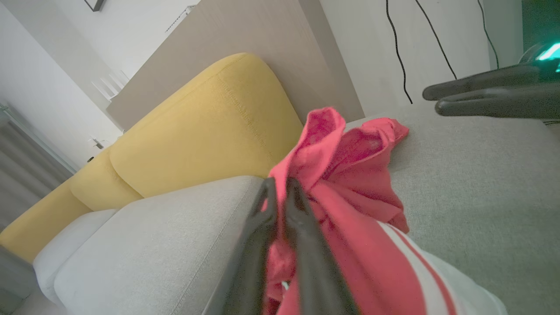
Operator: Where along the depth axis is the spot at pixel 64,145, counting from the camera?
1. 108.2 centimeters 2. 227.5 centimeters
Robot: 2. 227.5 centimeters
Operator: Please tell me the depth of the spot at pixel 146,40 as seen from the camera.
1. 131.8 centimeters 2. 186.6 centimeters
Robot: 1. 131.8 centimeters
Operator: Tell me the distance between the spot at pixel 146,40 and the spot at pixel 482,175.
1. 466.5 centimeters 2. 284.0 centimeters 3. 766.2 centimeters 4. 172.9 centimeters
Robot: 4. 172.9 centimeters
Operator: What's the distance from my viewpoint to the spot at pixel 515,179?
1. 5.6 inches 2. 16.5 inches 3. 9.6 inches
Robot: 3. 9.6 inches
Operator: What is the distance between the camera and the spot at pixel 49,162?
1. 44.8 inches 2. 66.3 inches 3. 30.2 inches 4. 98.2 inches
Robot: 4. 98.2 inches
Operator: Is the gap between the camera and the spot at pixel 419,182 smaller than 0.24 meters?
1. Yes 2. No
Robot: 2. No
